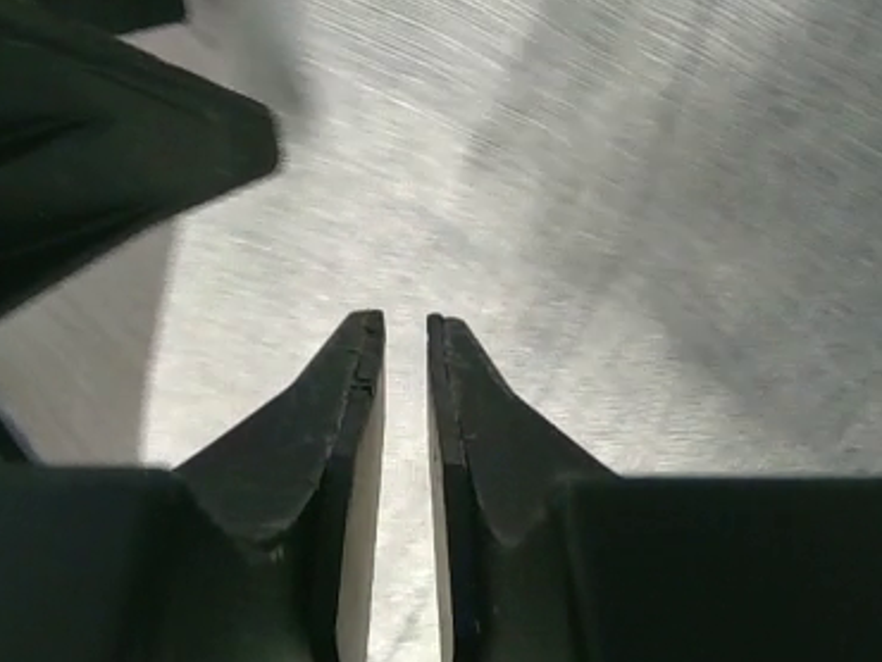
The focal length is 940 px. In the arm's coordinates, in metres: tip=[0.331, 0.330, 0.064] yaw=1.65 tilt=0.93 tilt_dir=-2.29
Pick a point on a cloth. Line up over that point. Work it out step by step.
Cloth: at (697, 8)
Where the gripper would land: (561, 273)
Offset right in the image: about 0.025 m
Offset up in the image: about 0.051 m
Image right, in the arm's axes = (cos(yaw), sin(yaw)) = (cos(1.65), sin(1.65)) = (-0.079, 0.997)
Image up, in the arm's axes = (-sin(yaw), cos(yaw)) = (-0.997, -0.079)
Move = offset right * image right + offset up * image up = 0.025 * (-0.079, 0.997) + 0.051 * (-0.997, -0.079) = (-0.053, 0.021) m
New position = tip + move = (0.331, 0.330) + (-0.053, 0.021) = (0.278, 0.351) m
Distance to move = sqrt((-0.053)^2 + 0.021^2) = 0.057 m
Already lined up (within 0.02 m)? 0.057 >= 0.02, so no
